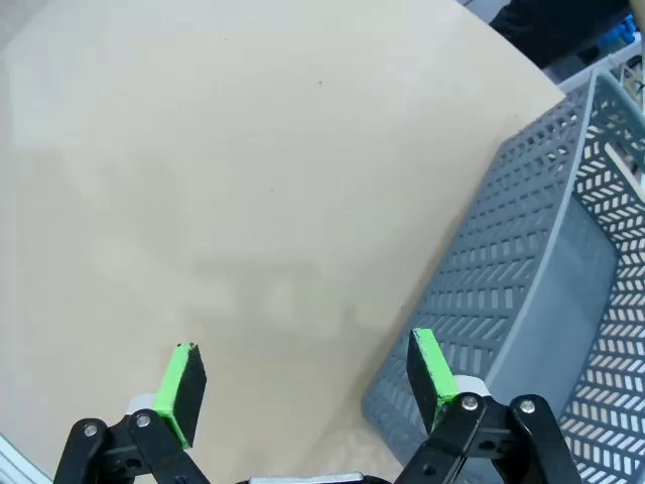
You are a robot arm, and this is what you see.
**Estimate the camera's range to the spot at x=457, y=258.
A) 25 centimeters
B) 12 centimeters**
A

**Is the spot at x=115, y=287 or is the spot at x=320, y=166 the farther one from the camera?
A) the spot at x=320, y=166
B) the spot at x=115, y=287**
A

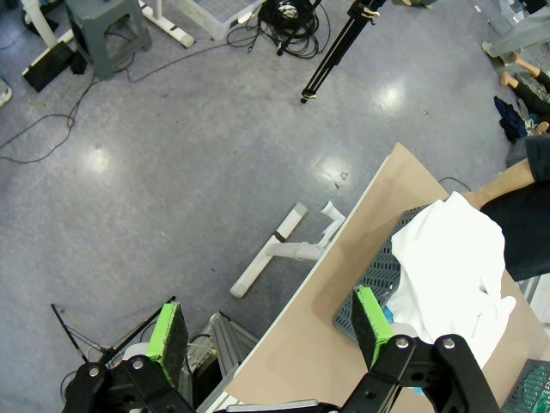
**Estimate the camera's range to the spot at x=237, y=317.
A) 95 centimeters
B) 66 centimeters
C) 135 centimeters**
C

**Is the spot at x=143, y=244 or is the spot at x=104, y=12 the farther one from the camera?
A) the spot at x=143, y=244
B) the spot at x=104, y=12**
A

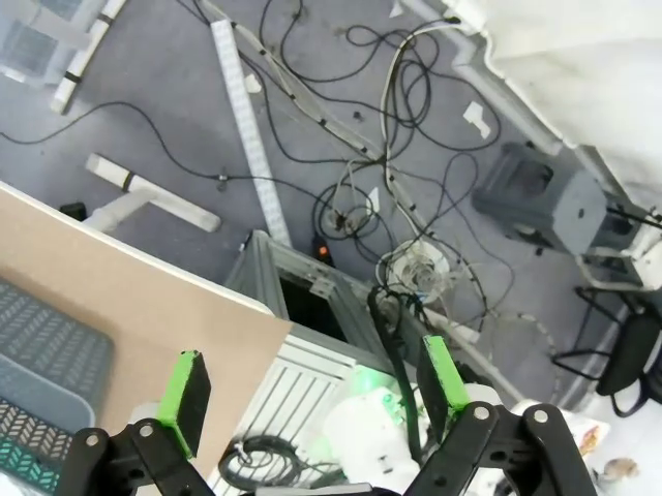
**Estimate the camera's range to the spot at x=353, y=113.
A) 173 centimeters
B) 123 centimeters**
B

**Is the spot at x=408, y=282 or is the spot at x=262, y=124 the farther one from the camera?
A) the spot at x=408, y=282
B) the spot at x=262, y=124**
A

